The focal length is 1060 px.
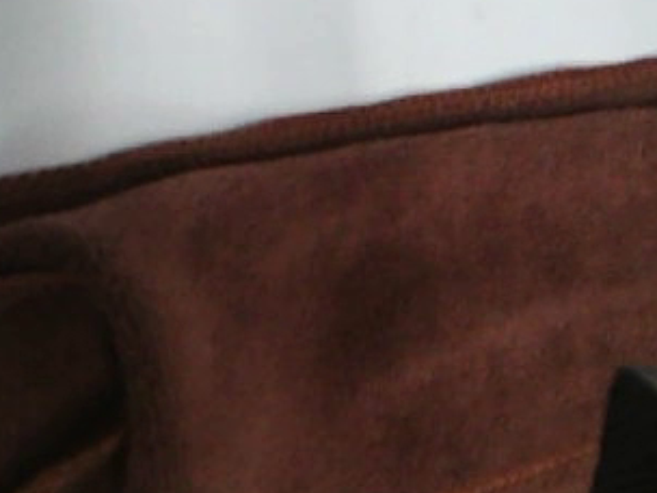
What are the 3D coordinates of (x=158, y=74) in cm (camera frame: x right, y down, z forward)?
(-3.0, -3.0, 18.6)

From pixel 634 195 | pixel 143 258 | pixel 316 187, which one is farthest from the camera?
pixel 634 195

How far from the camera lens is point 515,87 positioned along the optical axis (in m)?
0.222

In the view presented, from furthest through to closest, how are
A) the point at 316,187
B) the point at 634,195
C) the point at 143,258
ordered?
the point at 634,195
the point at 316,187
the point at 143,258

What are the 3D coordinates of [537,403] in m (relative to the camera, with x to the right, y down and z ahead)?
(0.043, 0.032, 0.230)

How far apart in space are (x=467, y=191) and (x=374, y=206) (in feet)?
0.072

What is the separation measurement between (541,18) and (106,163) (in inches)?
3.90

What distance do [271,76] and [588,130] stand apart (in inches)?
2.95

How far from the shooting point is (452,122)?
215 mm

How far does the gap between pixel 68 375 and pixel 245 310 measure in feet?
0.109

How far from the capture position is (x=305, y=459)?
0.204 m

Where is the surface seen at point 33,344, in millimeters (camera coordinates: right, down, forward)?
(-50, 17, 178)

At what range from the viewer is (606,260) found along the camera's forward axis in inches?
9.30

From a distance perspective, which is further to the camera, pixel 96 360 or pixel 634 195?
pixel 634 195

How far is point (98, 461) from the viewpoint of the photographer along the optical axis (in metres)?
0.184

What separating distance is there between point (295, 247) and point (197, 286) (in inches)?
0.86

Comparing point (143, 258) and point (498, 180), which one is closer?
point (143, 258)

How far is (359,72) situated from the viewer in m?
0.205

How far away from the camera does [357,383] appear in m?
0.209

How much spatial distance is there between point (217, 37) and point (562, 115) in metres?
0.080

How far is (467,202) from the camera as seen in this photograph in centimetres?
21.8

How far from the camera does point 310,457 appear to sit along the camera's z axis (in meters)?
0.205
